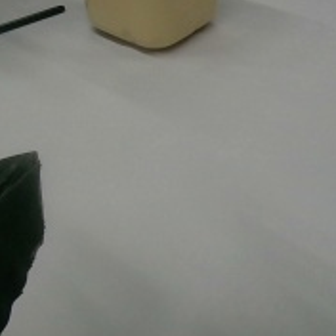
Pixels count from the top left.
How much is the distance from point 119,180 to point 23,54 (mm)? 151mm.
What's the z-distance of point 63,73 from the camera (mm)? 284mm.
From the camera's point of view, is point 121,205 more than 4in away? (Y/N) Y.
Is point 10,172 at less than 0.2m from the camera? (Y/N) Y.
